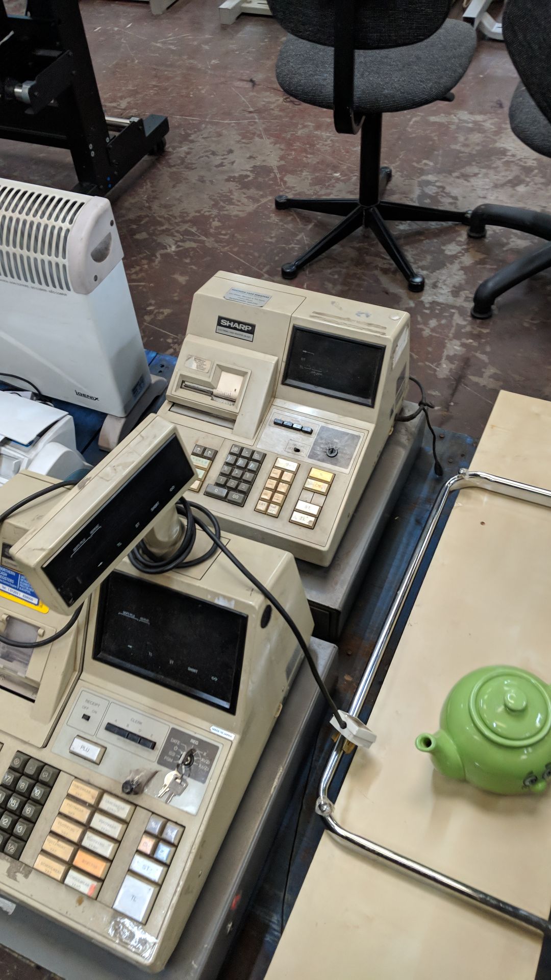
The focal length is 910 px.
Now determine: the grey fabric seat near (x=379, y=72) or the black power lead near (x=183, y=562), which is farther from the camera? -> The grey fabric seat.
Which object, the sharp cash register near (x=285, y=408) or the black display screen near (x=119, y=521), has more distance to the camera? -> The sharp cash register.
Please estimate how far the sharp cash register near (x=285, y=408) lies from the black display screen near (x=119, y=521). -> ~1.9 feet.
The grey fabric seat near (x=379, y=72) — real length? -> ~1.5 feet.
Where along the depth axis is the black chair base near (x=368, y=212), counting from the camera? -> ~8.1 feet.
